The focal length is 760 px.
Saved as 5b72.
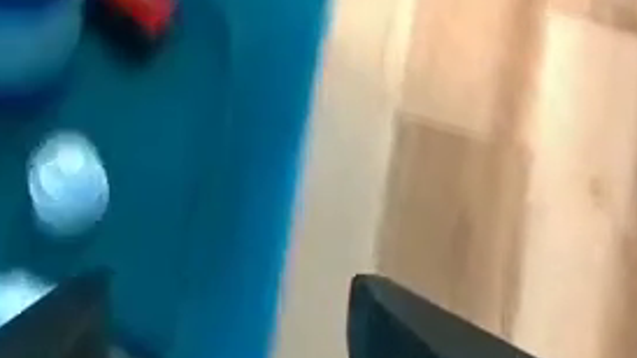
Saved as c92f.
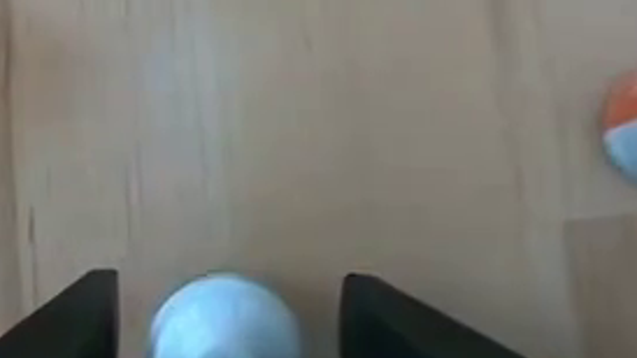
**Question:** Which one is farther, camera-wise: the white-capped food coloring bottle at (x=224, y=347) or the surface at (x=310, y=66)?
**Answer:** The surface at (x=310, y=66).

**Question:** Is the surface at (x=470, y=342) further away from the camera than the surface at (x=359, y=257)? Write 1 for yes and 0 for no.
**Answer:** 0

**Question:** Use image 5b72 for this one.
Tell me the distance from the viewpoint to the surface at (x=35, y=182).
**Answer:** 6.3 inches.

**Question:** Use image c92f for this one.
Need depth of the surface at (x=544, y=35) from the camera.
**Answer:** 5.0 inches.

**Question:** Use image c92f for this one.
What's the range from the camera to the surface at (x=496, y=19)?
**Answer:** 5.0 inches.

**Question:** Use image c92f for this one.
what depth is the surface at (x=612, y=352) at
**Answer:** 4.8 inches.

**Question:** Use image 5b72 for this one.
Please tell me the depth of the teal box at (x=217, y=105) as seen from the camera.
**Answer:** 8.4 inches.

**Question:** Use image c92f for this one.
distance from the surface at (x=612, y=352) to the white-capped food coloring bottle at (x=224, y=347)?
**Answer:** 2.8 inches.

